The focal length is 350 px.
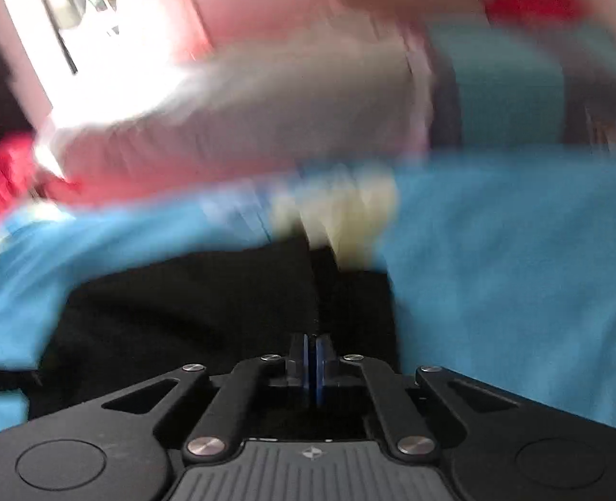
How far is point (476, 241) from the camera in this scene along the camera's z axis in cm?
23.1

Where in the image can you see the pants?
[187,308]

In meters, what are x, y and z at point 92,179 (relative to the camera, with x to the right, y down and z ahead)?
(-0.574, -0.190, 0.816)

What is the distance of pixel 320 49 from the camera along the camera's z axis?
763 millimetres

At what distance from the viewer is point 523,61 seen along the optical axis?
0.572m

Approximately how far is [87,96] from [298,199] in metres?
1.081

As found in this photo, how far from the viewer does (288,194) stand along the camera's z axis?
32.8cm

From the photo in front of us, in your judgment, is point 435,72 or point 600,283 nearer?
point 600,283

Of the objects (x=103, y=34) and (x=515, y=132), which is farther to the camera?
(x=103, y=34)

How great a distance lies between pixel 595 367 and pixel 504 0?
3.683ft

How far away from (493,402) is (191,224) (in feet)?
1.004

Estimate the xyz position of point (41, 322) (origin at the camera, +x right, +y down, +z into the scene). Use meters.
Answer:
(-0.273, 0.072, 0.287)

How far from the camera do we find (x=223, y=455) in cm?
5.4

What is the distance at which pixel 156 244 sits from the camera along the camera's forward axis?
0.321 m

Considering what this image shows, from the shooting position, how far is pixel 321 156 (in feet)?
2.379

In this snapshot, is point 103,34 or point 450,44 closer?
point 450,44

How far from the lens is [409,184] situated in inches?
11.44

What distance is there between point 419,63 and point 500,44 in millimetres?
279
